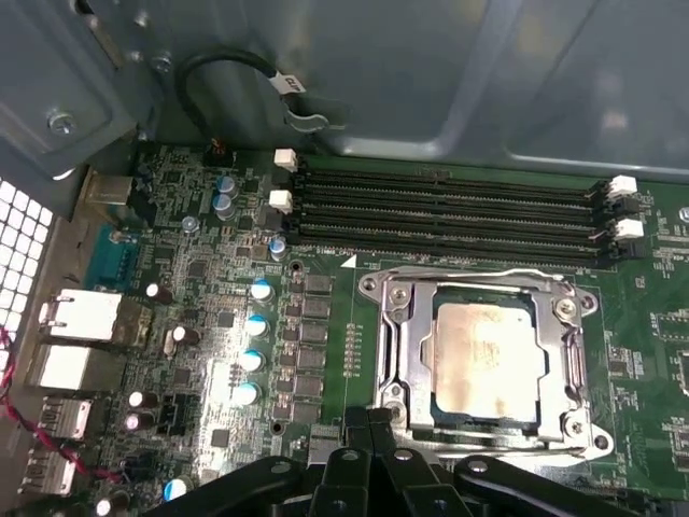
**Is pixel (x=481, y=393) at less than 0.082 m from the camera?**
Nope

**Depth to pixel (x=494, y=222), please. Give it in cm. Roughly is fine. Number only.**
19

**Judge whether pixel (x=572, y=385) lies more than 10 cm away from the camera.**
Yep

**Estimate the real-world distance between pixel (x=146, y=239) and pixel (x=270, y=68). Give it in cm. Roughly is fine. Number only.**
9

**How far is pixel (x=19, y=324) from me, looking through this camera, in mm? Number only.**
139

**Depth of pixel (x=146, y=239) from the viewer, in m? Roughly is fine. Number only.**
0.19

